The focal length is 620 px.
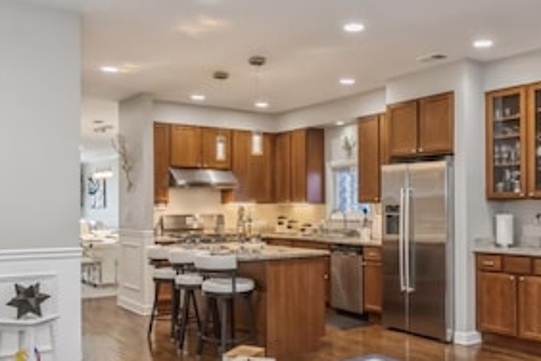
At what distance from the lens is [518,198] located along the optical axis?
5361 millimetres

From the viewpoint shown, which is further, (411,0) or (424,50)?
(424,50)

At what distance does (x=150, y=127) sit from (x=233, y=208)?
5.62 feet

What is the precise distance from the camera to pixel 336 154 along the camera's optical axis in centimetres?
818

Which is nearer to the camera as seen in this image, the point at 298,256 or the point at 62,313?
the point at 62,313

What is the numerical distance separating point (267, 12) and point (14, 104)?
1763 mm

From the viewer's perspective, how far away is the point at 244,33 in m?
4.84

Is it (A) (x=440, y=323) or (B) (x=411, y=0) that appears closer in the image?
(B) (x=411, y=0)

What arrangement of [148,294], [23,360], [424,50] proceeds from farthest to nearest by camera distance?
[148,294], [424,50], [23,360]

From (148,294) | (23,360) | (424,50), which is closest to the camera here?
(23,360)

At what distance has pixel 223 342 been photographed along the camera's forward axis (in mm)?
5089

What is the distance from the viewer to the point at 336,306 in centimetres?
704

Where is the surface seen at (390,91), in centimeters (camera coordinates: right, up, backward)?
(125, 91, -637)

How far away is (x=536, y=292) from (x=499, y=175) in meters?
1.15

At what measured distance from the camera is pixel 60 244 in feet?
14.2

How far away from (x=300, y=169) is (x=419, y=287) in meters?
2.90

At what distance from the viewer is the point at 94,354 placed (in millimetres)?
5279

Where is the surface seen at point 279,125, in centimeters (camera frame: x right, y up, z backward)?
(14, 74, -860)

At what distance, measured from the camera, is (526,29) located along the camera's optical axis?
460 cm

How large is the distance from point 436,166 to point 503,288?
1.26m

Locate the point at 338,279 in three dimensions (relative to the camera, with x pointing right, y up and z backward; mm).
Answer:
(792, -1136, -6988)

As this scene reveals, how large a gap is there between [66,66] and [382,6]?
7.11 feet

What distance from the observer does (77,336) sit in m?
4.36
